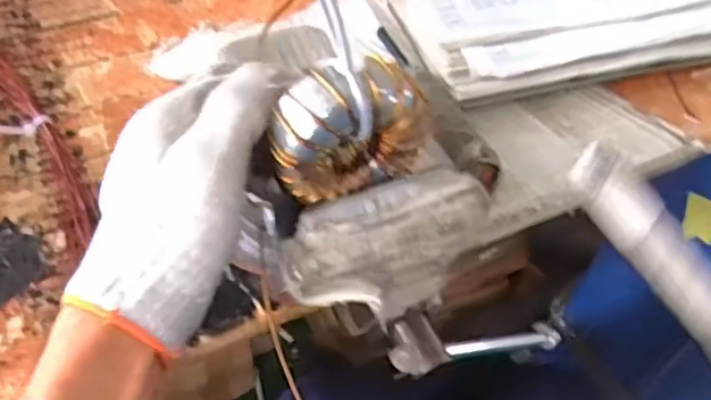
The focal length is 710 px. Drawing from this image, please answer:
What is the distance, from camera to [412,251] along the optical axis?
341 millimetres

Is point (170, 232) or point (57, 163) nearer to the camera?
point (170, 232)

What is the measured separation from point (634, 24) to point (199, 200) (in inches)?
18.59

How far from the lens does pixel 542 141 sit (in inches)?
21.89

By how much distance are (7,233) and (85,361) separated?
224mm

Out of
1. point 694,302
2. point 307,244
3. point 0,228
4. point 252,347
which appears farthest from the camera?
point 252,347

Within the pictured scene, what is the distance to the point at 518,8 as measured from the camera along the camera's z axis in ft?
2.005

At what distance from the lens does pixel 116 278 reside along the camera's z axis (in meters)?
0.290

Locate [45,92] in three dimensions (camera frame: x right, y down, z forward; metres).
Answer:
(-0.238, -0.082, 0.543)

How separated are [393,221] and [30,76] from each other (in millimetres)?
359

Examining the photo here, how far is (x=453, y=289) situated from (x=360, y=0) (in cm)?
62.7

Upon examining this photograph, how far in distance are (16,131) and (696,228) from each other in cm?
66.9

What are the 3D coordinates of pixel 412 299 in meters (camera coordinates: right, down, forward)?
(0.029, 0.049, 0.352)

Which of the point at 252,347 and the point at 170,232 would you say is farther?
the point at 252,347

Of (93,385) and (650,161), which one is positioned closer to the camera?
(93,385)

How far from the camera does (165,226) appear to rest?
293mm

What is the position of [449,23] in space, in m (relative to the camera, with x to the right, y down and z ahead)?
(0.077, -0.146, 0.584)

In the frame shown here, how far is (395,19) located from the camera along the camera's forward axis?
62.6cm

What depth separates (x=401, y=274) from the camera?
1.123 feet

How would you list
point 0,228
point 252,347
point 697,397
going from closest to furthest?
point 0,228
point 697,397
point 252,347

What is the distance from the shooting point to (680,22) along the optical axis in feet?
2.031

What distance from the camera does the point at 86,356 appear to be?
0.278 m

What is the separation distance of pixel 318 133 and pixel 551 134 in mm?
304
